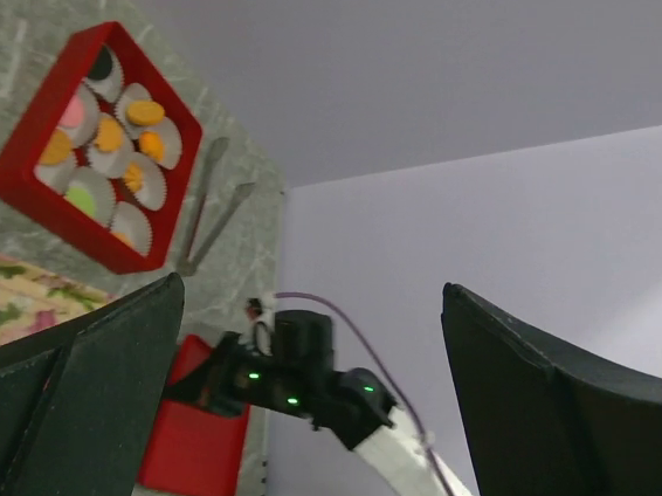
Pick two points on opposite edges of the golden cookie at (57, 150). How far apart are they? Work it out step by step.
Actual size ~ 3.7 cm
Opposite edges: (50, 163), (66, 134)
Size in the image = sqrt((66 - 50)**2 + (163 - 134)**2) = 33 px
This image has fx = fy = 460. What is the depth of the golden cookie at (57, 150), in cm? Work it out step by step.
Depth = focal length * actual size / size in the image = 460 * 3.7 / 33 = 51.6 cm
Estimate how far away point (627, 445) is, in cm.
5.7
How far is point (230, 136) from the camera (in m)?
0.90
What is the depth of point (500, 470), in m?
0.10
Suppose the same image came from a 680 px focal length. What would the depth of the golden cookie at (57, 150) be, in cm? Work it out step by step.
Depth = focal length * actual size / size in the image = 680 * 3.7 / 33 = 76.2 cm
